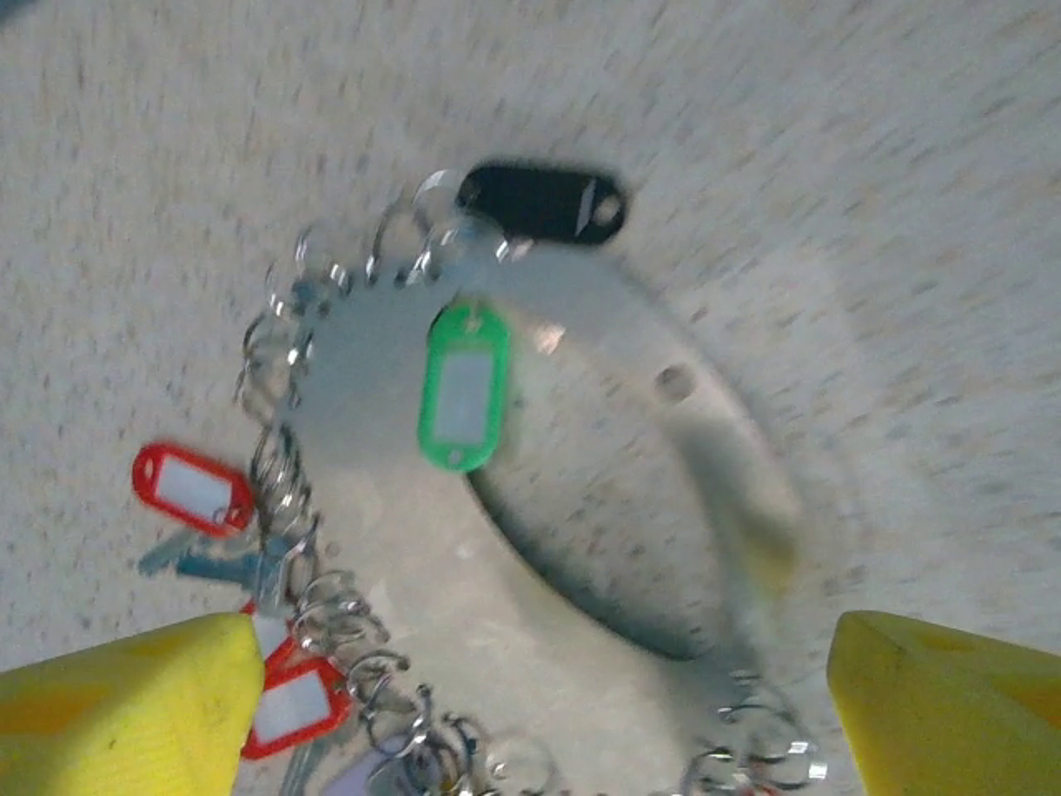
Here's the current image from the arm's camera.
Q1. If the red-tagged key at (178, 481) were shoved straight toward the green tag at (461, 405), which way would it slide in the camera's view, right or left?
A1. right

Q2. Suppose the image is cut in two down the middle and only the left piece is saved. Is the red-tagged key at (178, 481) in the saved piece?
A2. yes

